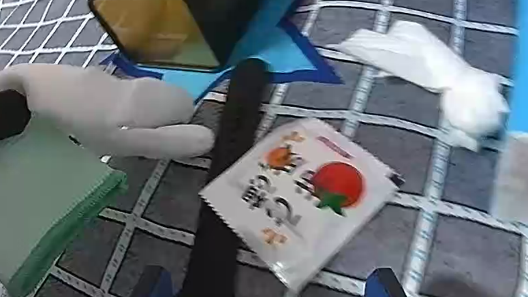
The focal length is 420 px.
From the viewpoint of someone looking back toward the camera, is the snack packet at x=305, y=189 left of the glove at x=120, y=118?
A: yes
B: no
A
If something struck the glove at x=120, y=118 on its left as seen in the photo, would the glove at x=120, y=118 move toward the edge or the middle of the frame?
A: the edge
B: the middle
B
